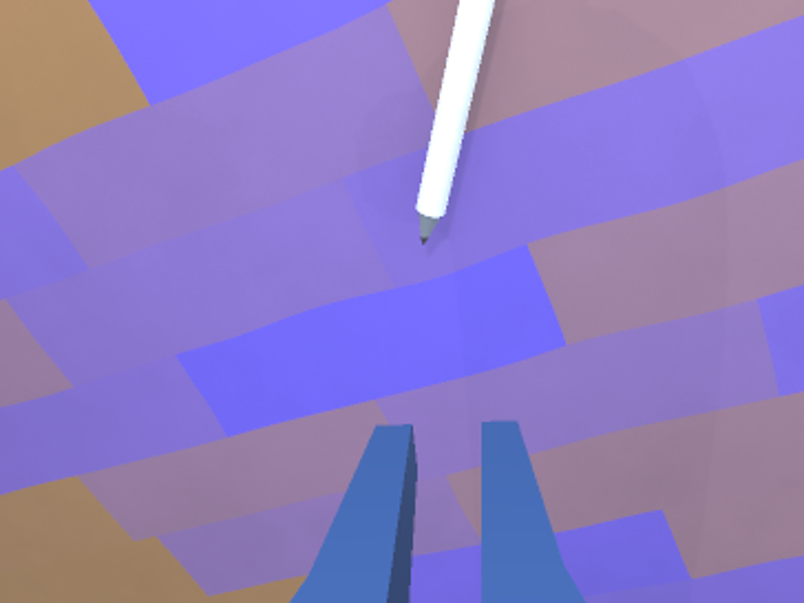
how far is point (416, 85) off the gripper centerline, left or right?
left by 1.2 cm

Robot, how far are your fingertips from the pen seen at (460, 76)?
11.3 cm

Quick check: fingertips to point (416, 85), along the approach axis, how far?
11.6 cm

